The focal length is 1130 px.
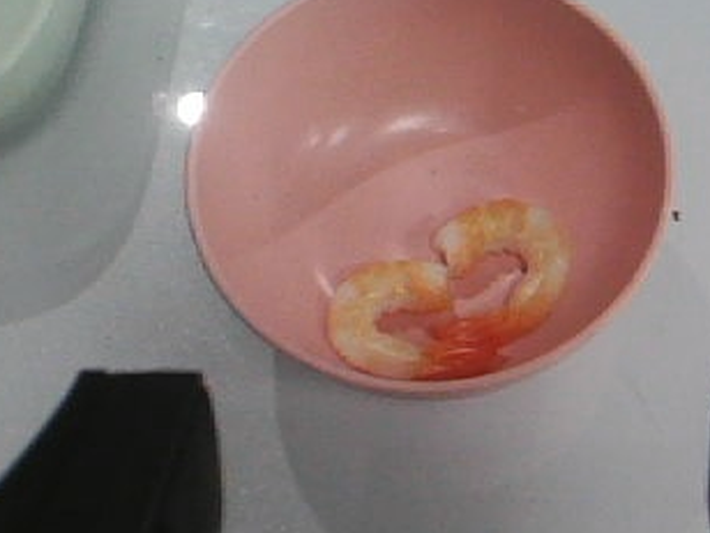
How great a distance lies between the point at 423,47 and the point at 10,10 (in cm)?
12.4

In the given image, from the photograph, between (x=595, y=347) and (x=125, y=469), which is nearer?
(x=125, y=469)

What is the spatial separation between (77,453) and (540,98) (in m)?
0.27

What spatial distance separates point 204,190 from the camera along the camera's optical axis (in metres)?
0.32

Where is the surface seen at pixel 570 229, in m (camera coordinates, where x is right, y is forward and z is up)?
(0.066, 0.343, 0.011)

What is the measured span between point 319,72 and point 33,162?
0.11m

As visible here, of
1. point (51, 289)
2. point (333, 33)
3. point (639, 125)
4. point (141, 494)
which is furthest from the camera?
point (51, 289)

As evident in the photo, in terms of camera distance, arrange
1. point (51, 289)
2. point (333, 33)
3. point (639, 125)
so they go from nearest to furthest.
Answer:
point (639, 125) < point (333, 33) < point (51, 289)

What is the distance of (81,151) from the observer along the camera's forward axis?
0.39 meters

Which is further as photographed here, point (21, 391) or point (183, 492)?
point (21, 391)

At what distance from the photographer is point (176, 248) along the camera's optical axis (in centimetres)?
37.3

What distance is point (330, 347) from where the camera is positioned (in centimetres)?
33.3

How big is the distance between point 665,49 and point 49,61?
20.5 cm

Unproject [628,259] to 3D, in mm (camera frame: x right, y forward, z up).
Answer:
(74, 306, 2)

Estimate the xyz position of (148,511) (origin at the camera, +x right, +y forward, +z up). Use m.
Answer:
(-0.016, 0.094, -0.019)

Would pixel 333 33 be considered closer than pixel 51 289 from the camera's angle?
Yes

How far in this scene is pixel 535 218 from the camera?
0.35 m

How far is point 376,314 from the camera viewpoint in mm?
336

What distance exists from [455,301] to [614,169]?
0.06 m

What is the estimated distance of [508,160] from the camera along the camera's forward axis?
0.36 m

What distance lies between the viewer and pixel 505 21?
341 mm

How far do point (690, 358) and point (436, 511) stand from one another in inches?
3.48

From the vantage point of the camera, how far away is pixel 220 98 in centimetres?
32.5
